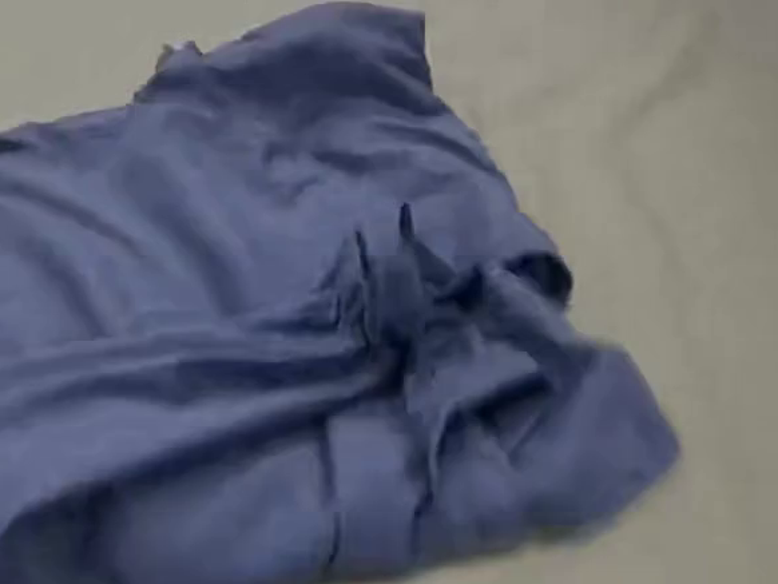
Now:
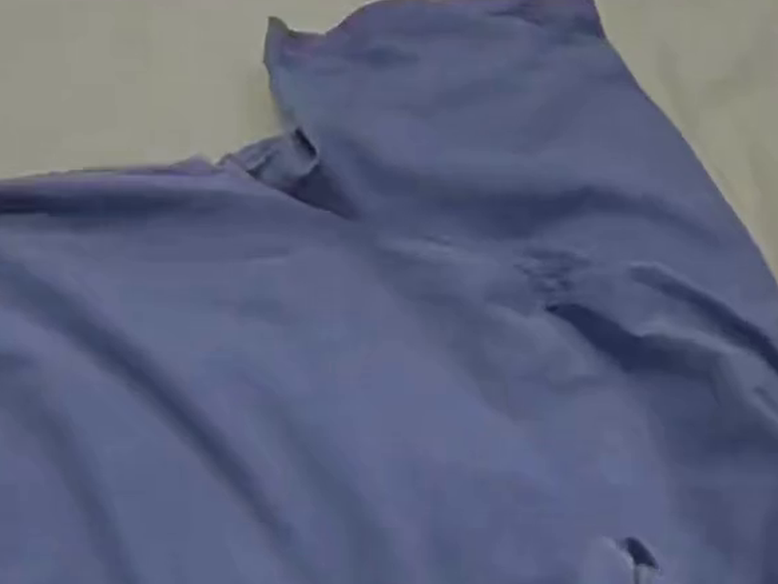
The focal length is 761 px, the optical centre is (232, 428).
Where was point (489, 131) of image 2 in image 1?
[314, 160]
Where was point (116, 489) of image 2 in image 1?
[17, 422]
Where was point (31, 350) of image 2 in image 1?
out of view
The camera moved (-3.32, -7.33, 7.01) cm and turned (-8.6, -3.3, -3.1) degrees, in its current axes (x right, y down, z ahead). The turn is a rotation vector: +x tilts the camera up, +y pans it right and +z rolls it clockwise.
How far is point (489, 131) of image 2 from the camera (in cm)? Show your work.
Match in image 1: (314, 160)
Lens distortion: too large to triangulate
Depth by eye ≈ 29.7 cm
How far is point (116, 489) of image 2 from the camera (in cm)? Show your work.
Match in image 1: (17, 422)
Lens distortion: small
Corrected for the turn = (17, 422) rotated by (8.6, 3.3, 3.1) degrees = (65, 297)
Disparity in y = 297 - 489 = -192 px
Pixels from centre = 297 - 428 = -131 px
Depth = (focal length · move down - pixels from centre · move ahead) / disparity = (761 · (-7.33) - (-131) · 7.01) / (-192) = (-5578.13 - (-918.31)) / (-192) = -4659.82 / (-192) = 24.3 cm
